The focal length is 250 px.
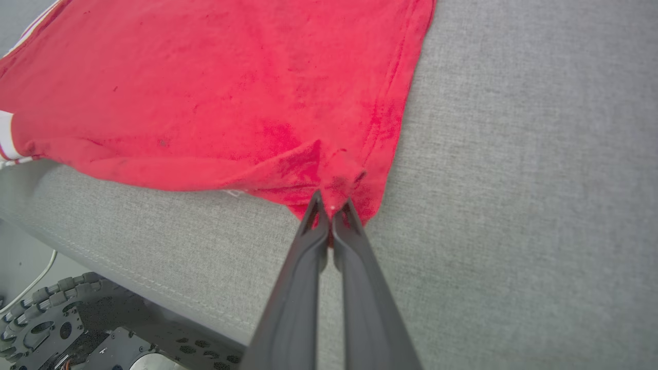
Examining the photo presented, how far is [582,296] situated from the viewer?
11.4 cm

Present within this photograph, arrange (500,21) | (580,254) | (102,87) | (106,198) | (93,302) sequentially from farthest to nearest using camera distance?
(93,302)
(102,87)
(106,198)
(500,21)
(580,254)

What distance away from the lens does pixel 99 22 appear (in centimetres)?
24.2

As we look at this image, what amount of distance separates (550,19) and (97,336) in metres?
0.668

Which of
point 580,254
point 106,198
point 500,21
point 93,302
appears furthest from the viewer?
point 93,302

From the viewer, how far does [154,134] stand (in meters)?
0.185

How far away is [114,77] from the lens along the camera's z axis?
212mm

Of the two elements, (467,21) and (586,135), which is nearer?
(586,135)

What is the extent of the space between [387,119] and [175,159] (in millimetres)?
146

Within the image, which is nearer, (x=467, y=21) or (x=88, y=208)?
(x=467, y=21)

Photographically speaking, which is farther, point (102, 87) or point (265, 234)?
point (102, 87)

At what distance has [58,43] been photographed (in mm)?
252

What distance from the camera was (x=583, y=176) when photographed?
0.125 meters

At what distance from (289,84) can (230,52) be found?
2.45 inches

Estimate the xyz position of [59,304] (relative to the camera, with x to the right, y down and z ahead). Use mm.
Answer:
(-435, 200, 383)

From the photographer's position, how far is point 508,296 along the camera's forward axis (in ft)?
0.399

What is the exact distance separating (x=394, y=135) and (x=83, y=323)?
535mm

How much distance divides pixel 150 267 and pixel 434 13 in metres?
0.264

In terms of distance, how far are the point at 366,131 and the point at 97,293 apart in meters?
0.535

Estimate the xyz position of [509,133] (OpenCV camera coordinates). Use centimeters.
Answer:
(10.1, -2.7, 13.7)

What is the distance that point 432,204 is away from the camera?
5.35 inches

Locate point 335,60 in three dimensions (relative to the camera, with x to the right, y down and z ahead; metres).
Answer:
(0.006, -0.083, 0.170)

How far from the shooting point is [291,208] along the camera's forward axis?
0.146 m
